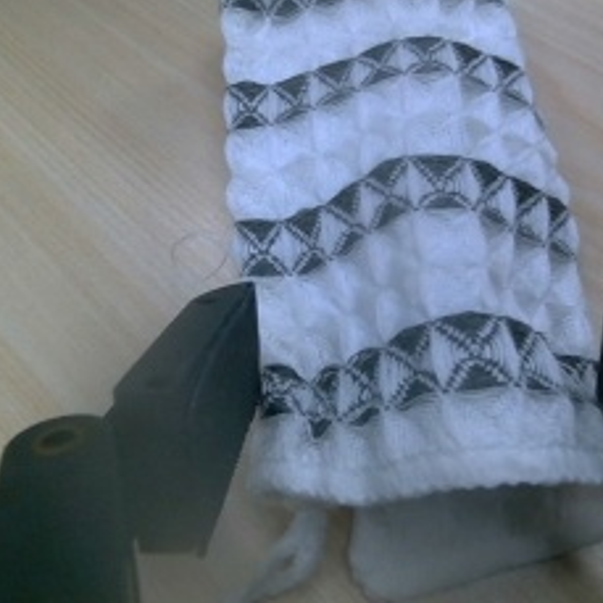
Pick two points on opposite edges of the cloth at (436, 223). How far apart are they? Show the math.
Actual size ≈ 6.1 cm
Edge pixels: (243, 274), (566, 189)
Apparent size = sqrt((566 - 243)^2 + (274 - 189)^2) = 334 px
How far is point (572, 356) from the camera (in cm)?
9.3
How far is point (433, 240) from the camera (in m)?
0.088
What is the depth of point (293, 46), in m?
0.131
